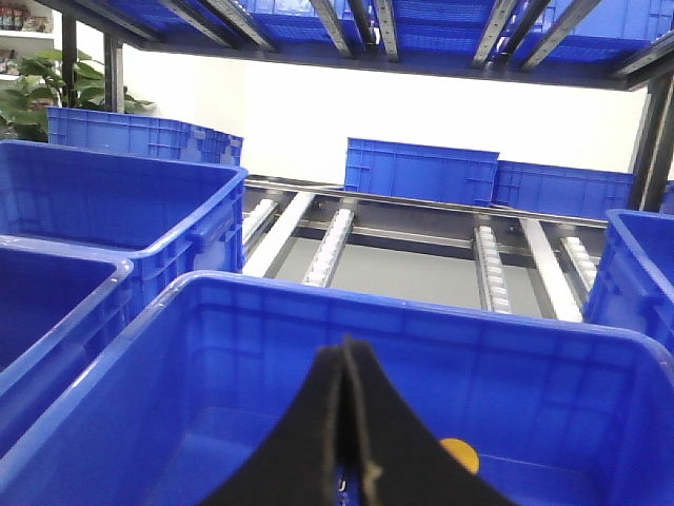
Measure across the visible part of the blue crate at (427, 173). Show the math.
Physical size ≈ 42.2 cm
Opposite edges: (346, 164), (493, 179)
Size in the image = √((493 - 346)² + (179 - 164)²) = 148 px
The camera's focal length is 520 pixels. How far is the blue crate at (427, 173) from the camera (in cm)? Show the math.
Distance from the camera = focal length × physical size / size in the image = 520 × 42.2 / 148 = 148.3 cm
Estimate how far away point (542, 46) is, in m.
1.643
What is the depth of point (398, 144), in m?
1.501
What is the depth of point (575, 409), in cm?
48.3
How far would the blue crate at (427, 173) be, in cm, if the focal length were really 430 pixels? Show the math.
Distance from the camera = focal length × physical size / size in the image = 430 × 42.2 / 148 = 122.6 cm
